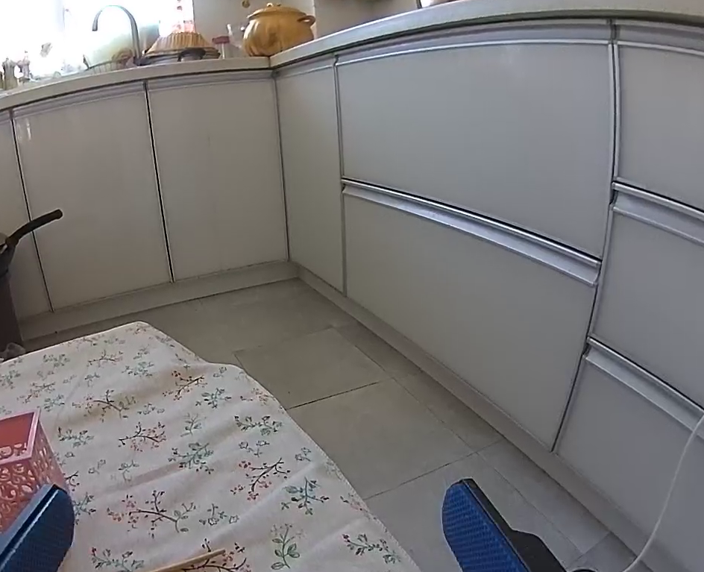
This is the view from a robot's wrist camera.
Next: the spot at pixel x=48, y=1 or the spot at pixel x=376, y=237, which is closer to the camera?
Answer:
The spot at pixel x=376, y=237.
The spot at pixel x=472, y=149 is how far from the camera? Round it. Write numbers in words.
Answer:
Seventy-four centimetres.
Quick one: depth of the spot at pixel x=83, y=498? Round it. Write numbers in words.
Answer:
Thirty-five centimetres.
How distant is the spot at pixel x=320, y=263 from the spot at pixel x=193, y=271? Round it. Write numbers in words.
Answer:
Forty-two centimetres.
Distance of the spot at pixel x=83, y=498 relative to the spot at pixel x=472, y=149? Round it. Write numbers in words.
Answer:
Seventy-five centimetres.
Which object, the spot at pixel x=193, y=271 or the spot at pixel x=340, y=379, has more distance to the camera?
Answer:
The spot at pixel x=193, y=271.
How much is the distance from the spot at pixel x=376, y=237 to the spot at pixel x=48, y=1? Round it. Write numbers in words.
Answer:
One hundred sixty-nine centimetres.
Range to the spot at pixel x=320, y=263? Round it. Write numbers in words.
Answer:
One hundred thirty-eight centimetres.
